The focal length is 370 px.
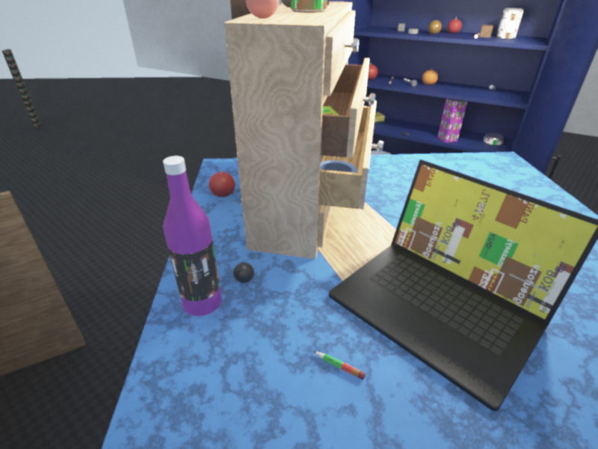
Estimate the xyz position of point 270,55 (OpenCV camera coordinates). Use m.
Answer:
(-0.047, -0.279, 0.614)

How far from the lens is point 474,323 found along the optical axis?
0.671m

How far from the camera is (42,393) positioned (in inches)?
49.42

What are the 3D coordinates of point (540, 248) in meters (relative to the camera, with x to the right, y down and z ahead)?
(0.427, 0.043, 0.659)

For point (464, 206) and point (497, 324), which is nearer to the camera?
point (497, 324)

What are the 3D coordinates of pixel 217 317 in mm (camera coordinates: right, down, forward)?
(-154, 175, 698)

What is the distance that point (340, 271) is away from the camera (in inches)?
31.67

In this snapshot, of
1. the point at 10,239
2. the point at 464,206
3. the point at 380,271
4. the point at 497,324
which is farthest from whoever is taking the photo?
the point at 10,239

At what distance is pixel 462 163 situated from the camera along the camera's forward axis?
1.255 metres

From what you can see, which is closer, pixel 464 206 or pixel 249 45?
pixel 249 45

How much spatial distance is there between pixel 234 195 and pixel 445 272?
1.972 feet

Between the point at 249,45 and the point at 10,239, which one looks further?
the point at 10,239

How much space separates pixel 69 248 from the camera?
6.235 feet

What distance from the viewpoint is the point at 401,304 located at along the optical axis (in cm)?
71.0

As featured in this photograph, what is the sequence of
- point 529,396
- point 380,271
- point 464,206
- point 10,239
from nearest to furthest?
point 529,396, point 464,206, point 380,271, point 10,239

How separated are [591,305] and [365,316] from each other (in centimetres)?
45.2

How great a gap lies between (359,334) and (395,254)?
0.778 ft

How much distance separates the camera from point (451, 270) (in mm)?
774

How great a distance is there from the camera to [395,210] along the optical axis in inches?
39.73

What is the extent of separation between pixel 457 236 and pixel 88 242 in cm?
185.7

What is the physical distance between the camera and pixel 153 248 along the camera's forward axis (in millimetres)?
1903

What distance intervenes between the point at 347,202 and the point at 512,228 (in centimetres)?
30.9

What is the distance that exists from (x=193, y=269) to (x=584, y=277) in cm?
80.5
